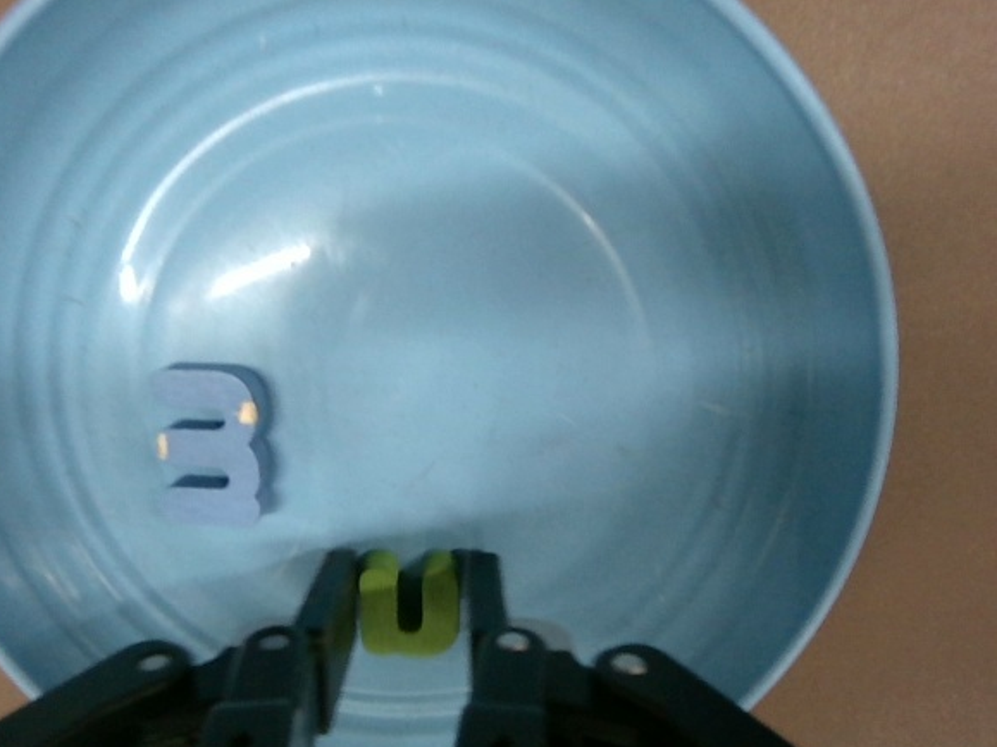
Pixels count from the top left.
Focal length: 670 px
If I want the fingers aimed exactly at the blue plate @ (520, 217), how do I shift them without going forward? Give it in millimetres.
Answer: right by 25 / up by 95
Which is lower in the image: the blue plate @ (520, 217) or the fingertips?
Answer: the fingertips
